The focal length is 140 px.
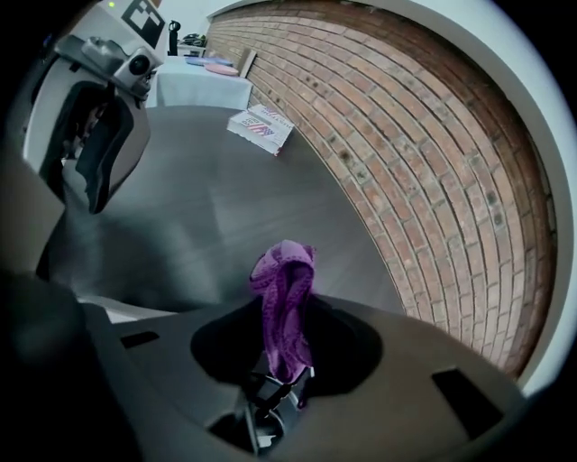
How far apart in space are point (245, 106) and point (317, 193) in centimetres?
90.2

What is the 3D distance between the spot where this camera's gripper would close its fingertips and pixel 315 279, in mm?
188

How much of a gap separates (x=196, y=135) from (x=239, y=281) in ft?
1.165

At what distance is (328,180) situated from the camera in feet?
1.577

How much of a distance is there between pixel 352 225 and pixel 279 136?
1.225 ft

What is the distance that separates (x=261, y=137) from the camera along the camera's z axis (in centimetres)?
34.3

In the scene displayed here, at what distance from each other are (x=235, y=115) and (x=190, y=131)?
5.49 inches

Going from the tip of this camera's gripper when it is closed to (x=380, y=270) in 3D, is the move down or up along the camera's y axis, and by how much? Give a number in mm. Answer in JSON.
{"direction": "down", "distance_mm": 102}

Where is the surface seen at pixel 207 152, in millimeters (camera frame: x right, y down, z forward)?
(-181, -174, 265)

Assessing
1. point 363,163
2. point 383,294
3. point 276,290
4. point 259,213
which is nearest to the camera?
point 276,290

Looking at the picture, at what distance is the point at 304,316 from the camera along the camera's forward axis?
8.7cm

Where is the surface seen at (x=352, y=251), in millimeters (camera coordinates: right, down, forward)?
(193, 71, 376)

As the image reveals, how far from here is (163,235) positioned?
165 millimetres

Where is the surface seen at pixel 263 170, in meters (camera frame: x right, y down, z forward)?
(-0.058, -0.143, 0.328)

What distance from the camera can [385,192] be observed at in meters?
0.404

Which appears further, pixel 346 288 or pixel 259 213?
pixel 346 288

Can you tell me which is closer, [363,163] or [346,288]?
[346,288]

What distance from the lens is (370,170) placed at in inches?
16.52

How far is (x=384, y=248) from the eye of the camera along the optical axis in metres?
0.454

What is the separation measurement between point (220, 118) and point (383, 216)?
64.0cm

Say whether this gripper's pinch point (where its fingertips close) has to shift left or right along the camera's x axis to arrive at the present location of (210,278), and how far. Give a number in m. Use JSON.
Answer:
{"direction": "left", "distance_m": 0.105}

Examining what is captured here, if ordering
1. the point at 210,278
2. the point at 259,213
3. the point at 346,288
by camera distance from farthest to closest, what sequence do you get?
1. the point at 346,288
2. the point at 259,213
3. the point at 210,278

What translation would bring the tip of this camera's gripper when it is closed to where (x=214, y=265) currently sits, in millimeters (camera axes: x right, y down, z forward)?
(-103, 5, 82)

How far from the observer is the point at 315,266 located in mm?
285

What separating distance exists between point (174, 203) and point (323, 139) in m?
0.570

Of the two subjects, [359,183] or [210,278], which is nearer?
[210,278]

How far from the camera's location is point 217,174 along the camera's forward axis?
0.256 m
